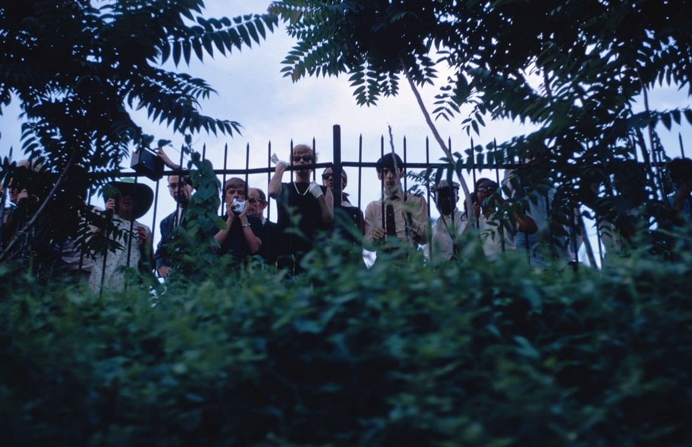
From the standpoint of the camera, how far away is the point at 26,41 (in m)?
4.53

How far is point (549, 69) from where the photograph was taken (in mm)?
4197

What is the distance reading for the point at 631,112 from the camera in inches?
155

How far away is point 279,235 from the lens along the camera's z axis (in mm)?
5716

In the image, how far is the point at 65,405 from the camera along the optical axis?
1.74 meters

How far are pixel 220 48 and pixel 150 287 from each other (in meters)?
2.22

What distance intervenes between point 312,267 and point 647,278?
4.40 ft

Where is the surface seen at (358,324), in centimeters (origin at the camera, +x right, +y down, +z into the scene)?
(4, 34, 182)

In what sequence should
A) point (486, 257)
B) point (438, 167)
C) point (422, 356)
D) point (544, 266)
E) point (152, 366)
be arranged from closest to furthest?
point (422, 356) < point (152, 366) < point (486, 257) < point (438, 167) < point (544, 266)

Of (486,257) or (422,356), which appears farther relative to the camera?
(486,257)

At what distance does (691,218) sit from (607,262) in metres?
3.19

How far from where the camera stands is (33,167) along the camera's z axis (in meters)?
4.67

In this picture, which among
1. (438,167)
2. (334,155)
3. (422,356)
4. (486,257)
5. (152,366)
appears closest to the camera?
(422,356)

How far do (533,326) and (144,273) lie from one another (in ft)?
9.89

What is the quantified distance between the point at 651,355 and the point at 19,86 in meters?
4.74

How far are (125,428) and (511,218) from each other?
10.0 ft

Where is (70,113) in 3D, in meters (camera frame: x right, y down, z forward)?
(-2.36, -0.94, 4.59)

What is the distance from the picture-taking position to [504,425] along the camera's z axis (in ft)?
5.12

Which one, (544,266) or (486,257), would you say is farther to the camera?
(544,266)

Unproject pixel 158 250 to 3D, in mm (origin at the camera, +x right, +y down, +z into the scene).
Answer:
(-1939, 281, 5551)

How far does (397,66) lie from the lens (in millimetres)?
5919

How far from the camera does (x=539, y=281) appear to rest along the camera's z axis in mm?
2310

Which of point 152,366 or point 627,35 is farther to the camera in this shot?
point 627,35
